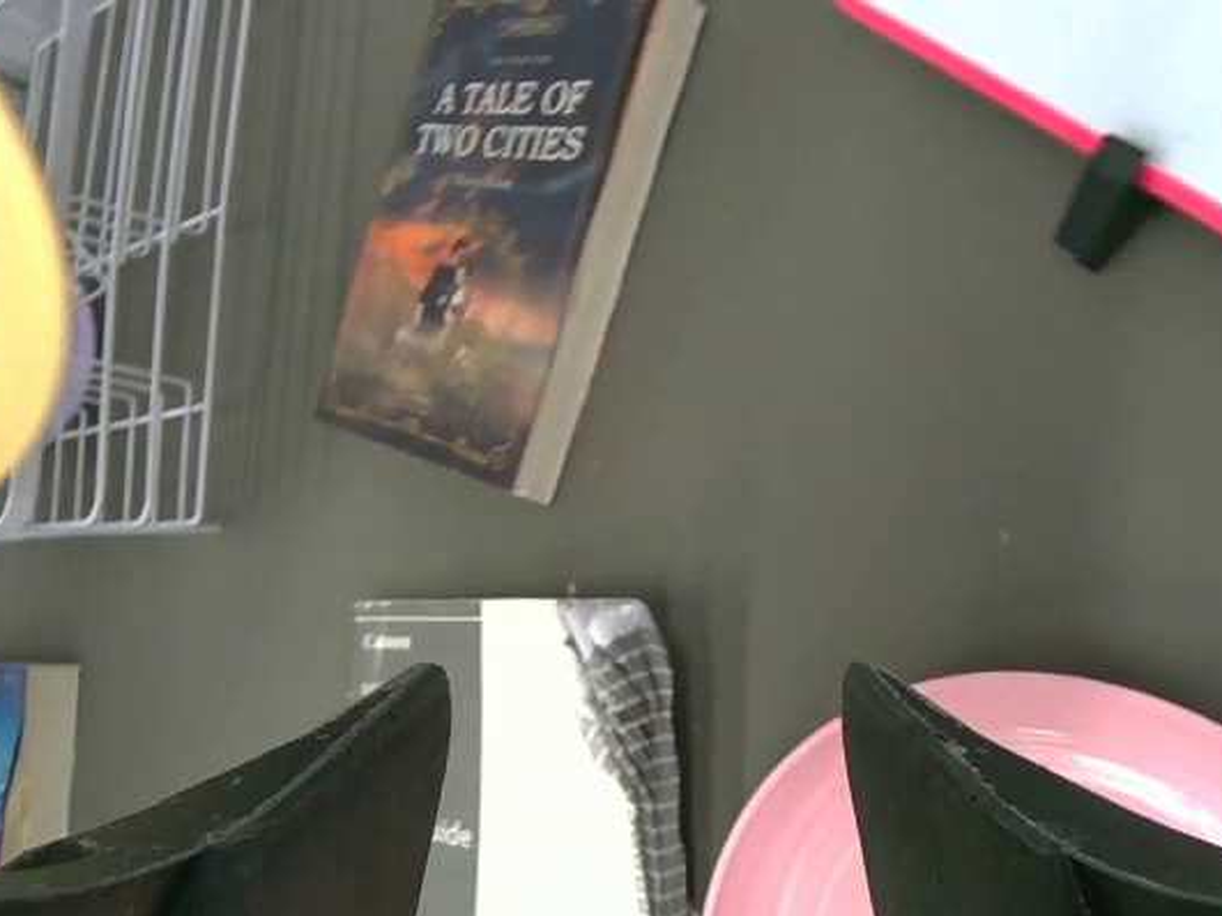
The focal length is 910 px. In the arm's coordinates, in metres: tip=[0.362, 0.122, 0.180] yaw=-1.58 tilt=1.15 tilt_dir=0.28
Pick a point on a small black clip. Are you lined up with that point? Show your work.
Small black clip: pixel (1110, 205)
Spot straight below the gripper: (925, 706)
Error right in the picture ≈ 0.069 m
Error up in the picture ≈ 0.130 m
Picture right, in the arm's axes = (cos(yaw), sin(yaw)) = (cos(-1.58), sin(-1.58)) = (-0.009, -1.000)
Picture up, in the arm's axes = (-sin(yaw), cos(yaw)) = (1.000, -0.009)
Move = error right × picture right + error up × picture up = 0.069 × (-0.009, -1.000) + 0.130 × (1.000, -0.009) = (0.129, -0.070) m
New position = tip + move = (0.362, 0.122) + (0.129, -0.070) = (0.491, 0.052) m
Distance to move = √(0.129² + (-0.070)²) = 0.147 m
Lined up (within 0.02 m)? 0.147 ≥ 0.02, so no
